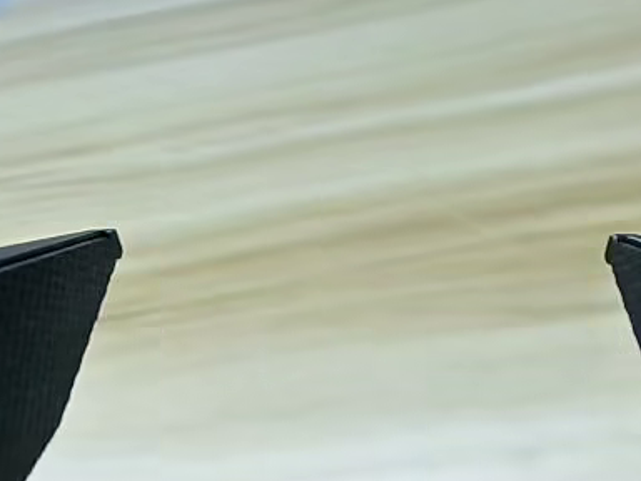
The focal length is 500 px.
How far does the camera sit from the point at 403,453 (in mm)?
148

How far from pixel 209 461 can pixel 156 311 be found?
0.238ft

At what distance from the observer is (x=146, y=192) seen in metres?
0.280

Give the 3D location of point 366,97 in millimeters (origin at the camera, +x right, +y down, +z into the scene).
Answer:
(27, -85, 297)

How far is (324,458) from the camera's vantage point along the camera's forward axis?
0.153 m

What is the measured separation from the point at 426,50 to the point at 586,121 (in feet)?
0.415

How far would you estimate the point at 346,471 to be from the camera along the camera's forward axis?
0.149 meters

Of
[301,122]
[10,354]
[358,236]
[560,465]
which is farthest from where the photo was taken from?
[301,122]

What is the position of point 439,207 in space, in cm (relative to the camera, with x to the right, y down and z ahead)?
(5.2, -1.4, 21.6)

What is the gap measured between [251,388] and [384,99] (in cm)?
18.6

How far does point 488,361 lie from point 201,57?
0.331m

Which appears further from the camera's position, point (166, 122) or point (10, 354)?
point (166, 122)

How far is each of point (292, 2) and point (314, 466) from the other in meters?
0.399

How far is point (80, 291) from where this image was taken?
0.091 m

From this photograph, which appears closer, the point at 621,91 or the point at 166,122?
the point at 621,91

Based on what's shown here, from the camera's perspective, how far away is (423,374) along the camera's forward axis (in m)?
0.163

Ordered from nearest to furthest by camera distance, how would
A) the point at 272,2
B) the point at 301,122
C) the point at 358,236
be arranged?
1. the point at 358,236
2. the point at 301,122
3. the point at 272,2

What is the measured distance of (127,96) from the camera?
37.4 centimetres

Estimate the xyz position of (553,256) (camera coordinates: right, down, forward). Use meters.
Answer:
(0.088, 0.006, 0.182)

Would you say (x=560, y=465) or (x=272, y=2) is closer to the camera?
(x=560, y=465)

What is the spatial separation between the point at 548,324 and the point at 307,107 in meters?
0.197

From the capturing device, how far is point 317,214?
233mm

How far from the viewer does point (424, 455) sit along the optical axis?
14.6 centimetres
